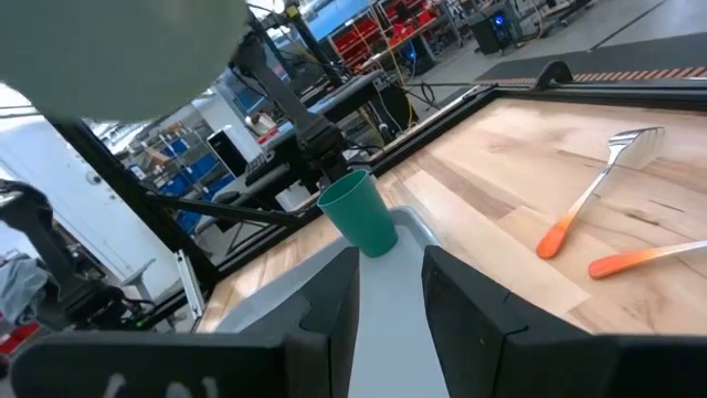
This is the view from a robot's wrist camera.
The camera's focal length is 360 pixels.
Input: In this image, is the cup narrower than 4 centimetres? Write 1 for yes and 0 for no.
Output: 0
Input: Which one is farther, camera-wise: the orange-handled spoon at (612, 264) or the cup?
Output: cup
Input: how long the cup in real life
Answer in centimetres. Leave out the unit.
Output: 12.4
